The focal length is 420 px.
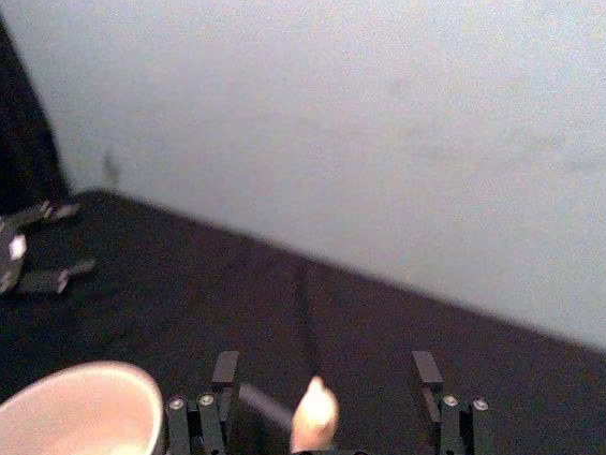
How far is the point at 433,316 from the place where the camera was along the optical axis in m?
0.425

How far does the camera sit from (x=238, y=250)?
0.581 m

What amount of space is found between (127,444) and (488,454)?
29.6 centimetres

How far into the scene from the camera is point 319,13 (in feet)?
1.322

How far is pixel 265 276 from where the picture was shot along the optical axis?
51.9 centimetres

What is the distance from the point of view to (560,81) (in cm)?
30.6

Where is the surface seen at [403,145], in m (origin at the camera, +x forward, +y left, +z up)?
(0.409, -0.098, 0.080)

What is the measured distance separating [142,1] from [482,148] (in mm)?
468

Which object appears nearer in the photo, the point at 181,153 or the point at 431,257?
the point at 431,257

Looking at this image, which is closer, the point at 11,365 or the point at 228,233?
the point at 11,365

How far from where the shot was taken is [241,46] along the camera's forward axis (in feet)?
1.578

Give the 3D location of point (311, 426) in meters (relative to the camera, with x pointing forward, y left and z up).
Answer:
(0.160, -0.003, -0.076)

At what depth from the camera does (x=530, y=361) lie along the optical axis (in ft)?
1.191

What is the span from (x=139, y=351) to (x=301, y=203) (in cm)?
24.9

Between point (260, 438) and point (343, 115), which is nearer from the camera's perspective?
point (260, 438)

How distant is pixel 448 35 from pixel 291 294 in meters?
0.303

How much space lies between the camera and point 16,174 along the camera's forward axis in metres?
0.894

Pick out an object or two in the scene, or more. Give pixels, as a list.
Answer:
- handle (268, 405)
